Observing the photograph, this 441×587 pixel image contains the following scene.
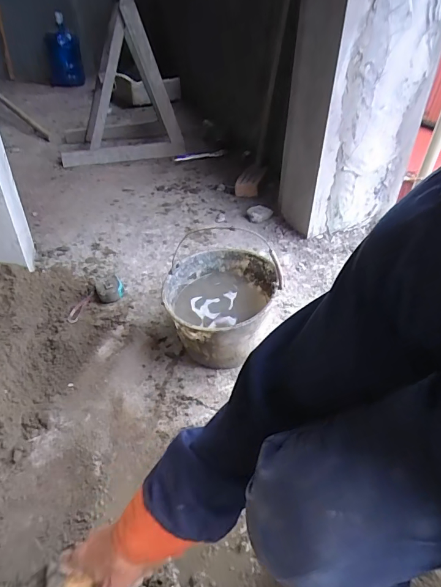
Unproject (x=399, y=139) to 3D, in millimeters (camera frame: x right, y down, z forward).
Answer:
(506, -435, 1122)

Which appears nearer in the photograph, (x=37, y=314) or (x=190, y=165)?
(x=37, y=314)

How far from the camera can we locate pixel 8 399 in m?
0.741

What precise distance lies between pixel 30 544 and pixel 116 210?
111.2cm

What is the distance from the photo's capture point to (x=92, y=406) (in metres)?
0.770

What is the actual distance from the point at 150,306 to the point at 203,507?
2.125 ft

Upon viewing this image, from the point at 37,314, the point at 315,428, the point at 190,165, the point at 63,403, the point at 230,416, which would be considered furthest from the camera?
the point at 190,165

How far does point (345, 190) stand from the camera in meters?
1.188

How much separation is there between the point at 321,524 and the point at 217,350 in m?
0.539

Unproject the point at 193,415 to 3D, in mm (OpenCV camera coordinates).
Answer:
(-52, 233, 758)

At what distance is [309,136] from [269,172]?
0.297 metres

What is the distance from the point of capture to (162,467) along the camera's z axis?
44.9 centimetres

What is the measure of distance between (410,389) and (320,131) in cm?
109.2

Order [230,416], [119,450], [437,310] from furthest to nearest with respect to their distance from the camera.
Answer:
[119,450]
[230,416]
[437,310]

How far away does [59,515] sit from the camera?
2.013 feet

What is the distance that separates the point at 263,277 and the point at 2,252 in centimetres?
67.4

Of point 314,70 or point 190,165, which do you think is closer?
point 314,70

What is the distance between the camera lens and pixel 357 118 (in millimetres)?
1046

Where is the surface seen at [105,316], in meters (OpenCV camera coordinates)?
(-0.284, 0.057, 0.983)

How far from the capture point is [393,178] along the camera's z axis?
1206 millimetres

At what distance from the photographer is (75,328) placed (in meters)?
0.931

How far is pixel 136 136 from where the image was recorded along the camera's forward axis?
2.061m

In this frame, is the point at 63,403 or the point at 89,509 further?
the point at 63,403
